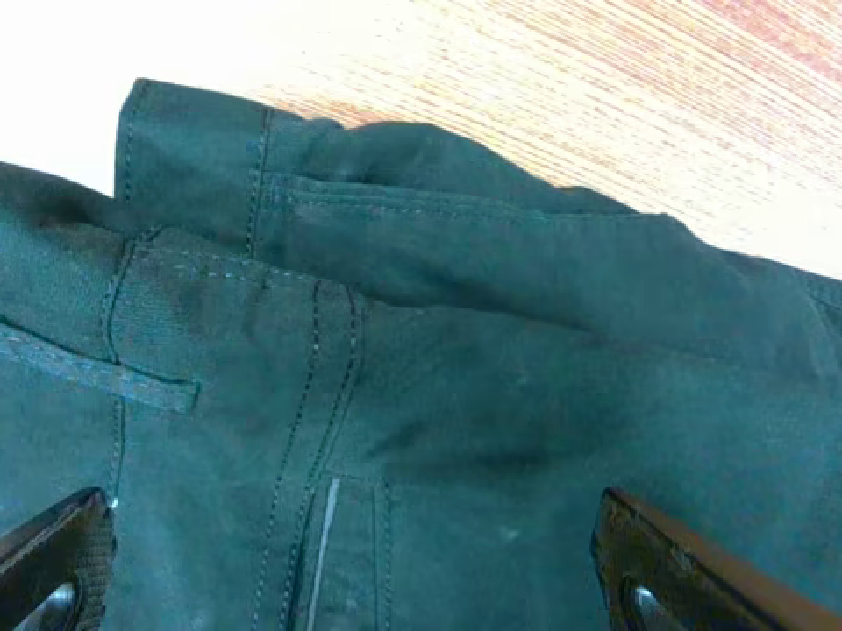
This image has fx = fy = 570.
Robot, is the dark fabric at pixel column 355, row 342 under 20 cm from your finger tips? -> Yes
